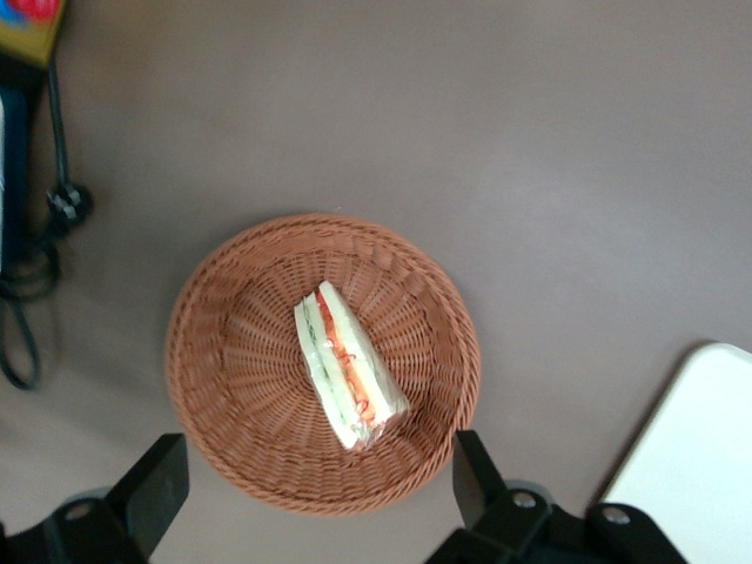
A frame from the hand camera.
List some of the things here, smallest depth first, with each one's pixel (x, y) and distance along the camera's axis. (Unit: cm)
- wrapped sandwich: [358, 396]; 36.2 cm
- black power cable: [35, 275]; 46.4 cm
- brown wicker basket: [241, 391]; 47.4 cm
- white board: [690, 467]; 47.7 cm

